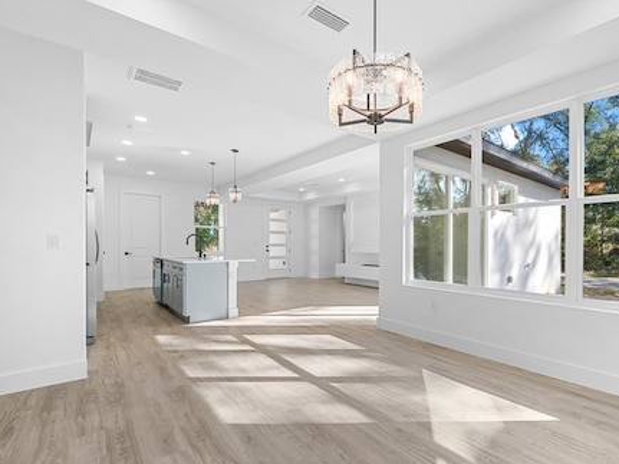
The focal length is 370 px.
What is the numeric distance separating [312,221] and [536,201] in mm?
9258

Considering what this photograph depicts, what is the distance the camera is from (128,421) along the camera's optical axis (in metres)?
2.43

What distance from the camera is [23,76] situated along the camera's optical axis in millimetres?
3128

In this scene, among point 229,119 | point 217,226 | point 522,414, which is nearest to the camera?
point 522,414

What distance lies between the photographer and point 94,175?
751 centimetres

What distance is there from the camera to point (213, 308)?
566 cm

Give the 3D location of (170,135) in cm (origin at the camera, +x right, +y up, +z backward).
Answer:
(-209, 147, -608)

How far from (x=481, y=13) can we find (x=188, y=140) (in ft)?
15.9

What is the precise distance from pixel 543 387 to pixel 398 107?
7.90 feet

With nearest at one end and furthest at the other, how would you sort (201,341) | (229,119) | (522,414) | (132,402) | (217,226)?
(522,414)
(132,402)
(201,341)
(229,119)
(217,226)

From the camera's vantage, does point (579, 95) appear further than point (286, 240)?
No

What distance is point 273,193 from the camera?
11.1 m

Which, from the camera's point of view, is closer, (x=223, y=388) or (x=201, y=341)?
(x=223, y=388)

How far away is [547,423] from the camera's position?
6.93ft

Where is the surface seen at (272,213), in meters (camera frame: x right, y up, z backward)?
(-1.06, 0.56, -11.70)

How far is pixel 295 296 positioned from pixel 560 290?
5.61 meters

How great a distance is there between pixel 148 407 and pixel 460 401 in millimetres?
2157

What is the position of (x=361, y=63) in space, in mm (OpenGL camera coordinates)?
(294, 907, -2023)

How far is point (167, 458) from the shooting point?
1.97m

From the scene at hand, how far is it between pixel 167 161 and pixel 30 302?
517 centimetres

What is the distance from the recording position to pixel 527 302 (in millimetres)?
3101

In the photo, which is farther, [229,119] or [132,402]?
[229,119]

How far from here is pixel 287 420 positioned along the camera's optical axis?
7.71 feet
